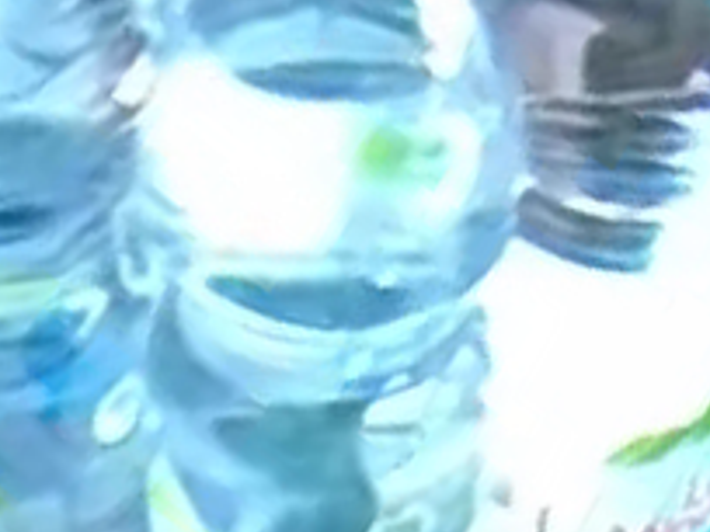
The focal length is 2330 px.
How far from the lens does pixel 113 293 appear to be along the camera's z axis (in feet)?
1.416

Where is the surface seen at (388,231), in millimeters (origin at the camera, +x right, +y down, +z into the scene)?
(6, -6, 410)

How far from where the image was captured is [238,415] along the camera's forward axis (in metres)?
0.421

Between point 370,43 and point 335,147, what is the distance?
0.020m

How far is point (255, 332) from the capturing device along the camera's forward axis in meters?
0.415

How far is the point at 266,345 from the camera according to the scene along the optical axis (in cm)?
41.4

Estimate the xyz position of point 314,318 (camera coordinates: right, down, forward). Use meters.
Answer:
(-0.007, 0.009, 0.417)

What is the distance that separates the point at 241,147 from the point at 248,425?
51 millimetres

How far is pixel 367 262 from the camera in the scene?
410mm

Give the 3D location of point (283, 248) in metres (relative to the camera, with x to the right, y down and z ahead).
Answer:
(-0.013, -0.003, 0.415)

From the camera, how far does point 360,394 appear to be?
16.26 inches

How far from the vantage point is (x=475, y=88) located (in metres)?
0.404

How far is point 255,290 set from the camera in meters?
0.418

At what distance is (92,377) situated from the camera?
0.441 m
